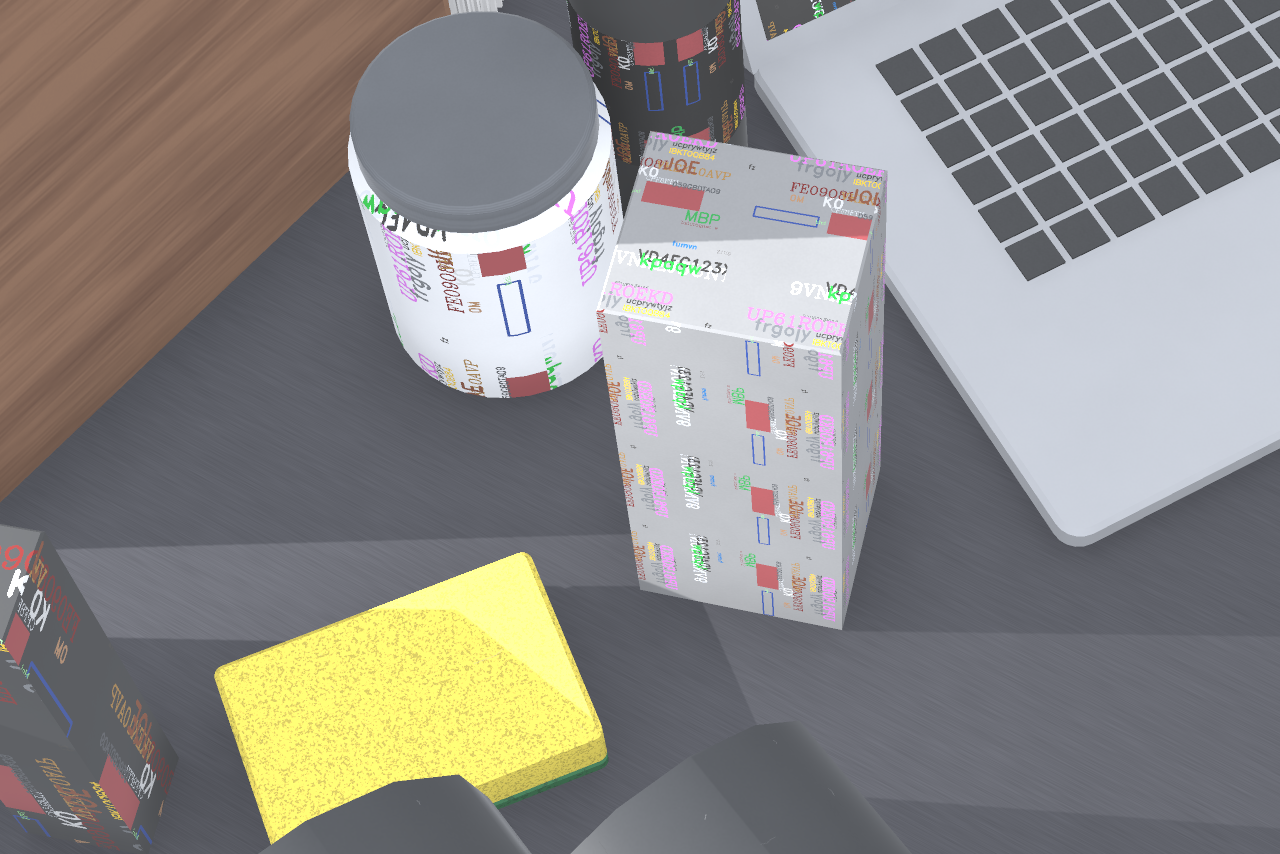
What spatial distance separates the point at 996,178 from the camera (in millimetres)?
980

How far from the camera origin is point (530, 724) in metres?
0.870

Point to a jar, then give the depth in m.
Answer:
[488, 200], 0.858 m

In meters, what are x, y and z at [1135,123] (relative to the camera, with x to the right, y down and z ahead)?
(0.185, -0.113, 0.988)

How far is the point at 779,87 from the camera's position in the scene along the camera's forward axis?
3.306ft

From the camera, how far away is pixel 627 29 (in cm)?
88.9

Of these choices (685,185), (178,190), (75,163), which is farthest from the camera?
(178,190)

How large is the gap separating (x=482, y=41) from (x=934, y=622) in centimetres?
25.1

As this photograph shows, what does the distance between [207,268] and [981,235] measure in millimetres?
285

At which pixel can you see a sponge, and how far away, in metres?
(416, 700), 0.877 metres

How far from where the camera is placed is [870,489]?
0.916m

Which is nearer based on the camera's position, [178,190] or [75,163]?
[75,163]

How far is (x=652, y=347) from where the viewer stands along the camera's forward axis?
0.769 m

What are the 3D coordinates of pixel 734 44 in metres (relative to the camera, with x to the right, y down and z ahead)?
(0.033, -0.134, 0.924)

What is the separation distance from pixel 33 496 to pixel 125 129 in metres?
0.151

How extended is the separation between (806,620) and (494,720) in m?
0.116

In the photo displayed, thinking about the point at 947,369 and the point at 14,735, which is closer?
the point at 14,735

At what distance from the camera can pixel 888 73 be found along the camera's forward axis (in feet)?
3.301

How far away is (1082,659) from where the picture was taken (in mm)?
899
